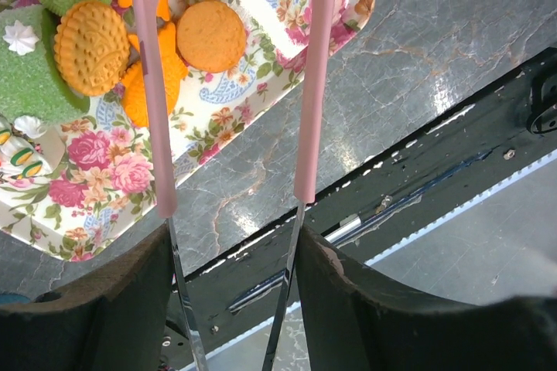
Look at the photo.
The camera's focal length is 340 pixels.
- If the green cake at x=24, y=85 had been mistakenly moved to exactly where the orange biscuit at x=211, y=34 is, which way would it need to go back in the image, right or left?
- Left.
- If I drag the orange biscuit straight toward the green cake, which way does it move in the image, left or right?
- Left.
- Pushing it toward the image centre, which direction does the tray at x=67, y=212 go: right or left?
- Right.
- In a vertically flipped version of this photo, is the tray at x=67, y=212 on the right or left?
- Left.
